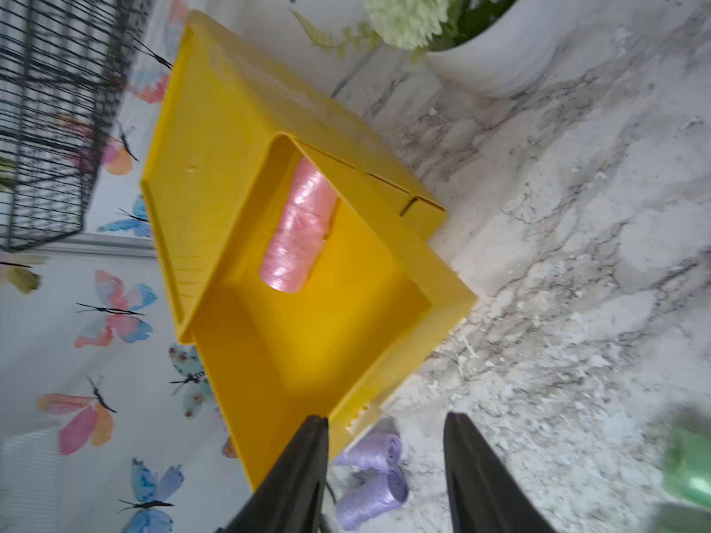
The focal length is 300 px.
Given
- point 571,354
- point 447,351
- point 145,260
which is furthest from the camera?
point 145,260

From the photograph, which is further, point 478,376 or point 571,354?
point 478,376

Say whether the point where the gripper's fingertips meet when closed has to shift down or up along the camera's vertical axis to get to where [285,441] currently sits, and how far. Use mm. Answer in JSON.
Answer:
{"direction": "down", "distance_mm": 77}

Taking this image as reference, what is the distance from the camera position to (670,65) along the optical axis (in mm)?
215

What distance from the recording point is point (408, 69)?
388mm

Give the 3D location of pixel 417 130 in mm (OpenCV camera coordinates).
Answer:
(81, -161, 373)

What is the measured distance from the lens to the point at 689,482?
17.8cm

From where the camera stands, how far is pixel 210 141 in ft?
0.78

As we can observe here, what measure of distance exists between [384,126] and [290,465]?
41.0 centimetres

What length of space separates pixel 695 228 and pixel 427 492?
34.6cm

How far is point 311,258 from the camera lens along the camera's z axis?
235mm

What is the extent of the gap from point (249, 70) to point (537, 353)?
13.03 inches

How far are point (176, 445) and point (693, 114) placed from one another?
85.4 cm

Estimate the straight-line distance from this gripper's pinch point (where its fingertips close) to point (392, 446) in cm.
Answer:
30.5

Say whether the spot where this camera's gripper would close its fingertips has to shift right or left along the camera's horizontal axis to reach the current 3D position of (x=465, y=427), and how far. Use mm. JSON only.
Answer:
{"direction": "right", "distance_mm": 21}

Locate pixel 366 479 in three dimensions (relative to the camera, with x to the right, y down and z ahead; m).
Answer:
(0.017, 0.266, 0.400)

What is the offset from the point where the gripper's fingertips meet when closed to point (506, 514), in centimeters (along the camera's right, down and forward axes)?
(1.8, -1.0, -4.5)

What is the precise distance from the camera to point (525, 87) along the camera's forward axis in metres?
0.28

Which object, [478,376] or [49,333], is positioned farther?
[49,333]

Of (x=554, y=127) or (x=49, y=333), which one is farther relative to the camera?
(x=49, y=333)

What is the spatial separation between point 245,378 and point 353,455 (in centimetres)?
19.9

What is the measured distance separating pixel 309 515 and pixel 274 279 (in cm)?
16.3

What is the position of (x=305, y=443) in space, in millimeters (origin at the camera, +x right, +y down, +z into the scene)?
(-13, 45, 83)

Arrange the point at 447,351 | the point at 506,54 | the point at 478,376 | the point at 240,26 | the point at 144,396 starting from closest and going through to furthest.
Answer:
the point at 506,54, the point at 478,376, the point at 447,351, the point at 240,26, the point at 144,396

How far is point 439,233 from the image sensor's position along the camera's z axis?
0.34 m

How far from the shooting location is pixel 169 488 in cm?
59.0

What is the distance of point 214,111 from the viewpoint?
0.23 meters
